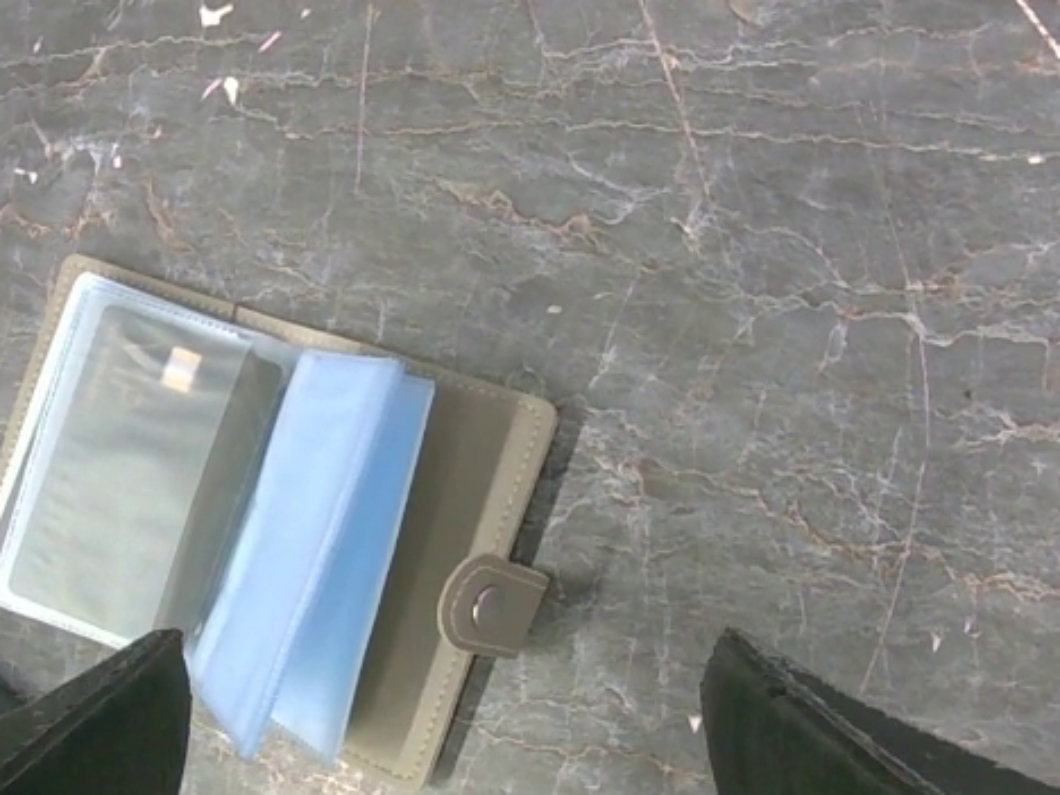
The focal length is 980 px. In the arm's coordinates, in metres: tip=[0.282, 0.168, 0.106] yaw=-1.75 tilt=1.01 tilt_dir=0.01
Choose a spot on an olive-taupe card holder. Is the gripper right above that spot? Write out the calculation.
Olive-taupe card holder: at (463, 596)
Going straight down, the gripper lands at: (567, 642)
Error right in the picture ≈ -0.017 m
Error up in the picture ≈ 0.011 m
Picture right, in the arm's axes = (cos(yaw), sin(yaw)) = (cos(-1.75), sin(-1.75)) = (-0.178, -0.984)
Picture up, in the arm's axes = (-sin(yaw), cos(yaw)) = (0.984, -0.178)
Move = error right × picture right + error up × picture up = -0.017 × (-0.178, -0.984) + 0.011 × (0.984, -0.178) = (0.014, 0.015) m
Target = tip + move = (0.282, 0.168) + (0.014, 0.015) = (0.296, 0.183) m
Length of the move = √(0.014² + 0.015²) = 0.021 m
Lined up (within 0.02 m)? 0.021 ≥ 0.02, so no
